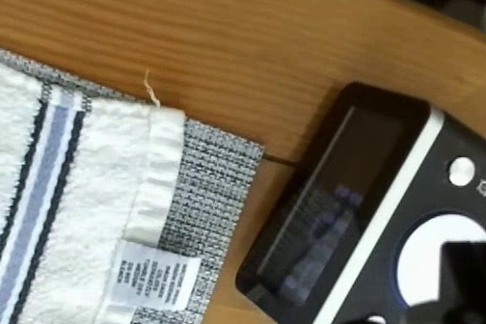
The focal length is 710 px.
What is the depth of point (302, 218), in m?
0.272
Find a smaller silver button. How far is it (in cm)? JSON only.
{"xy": [462, 170], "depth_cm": 24.8}
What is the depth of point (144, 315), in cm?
28.6
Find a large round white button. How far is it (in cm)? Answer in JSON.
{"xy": [423, 279], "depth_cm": 24.8}
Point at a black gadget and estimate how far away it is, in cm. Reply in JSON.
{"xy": [402, 187], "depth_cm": 24.1}
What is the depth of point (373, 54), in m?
0.301
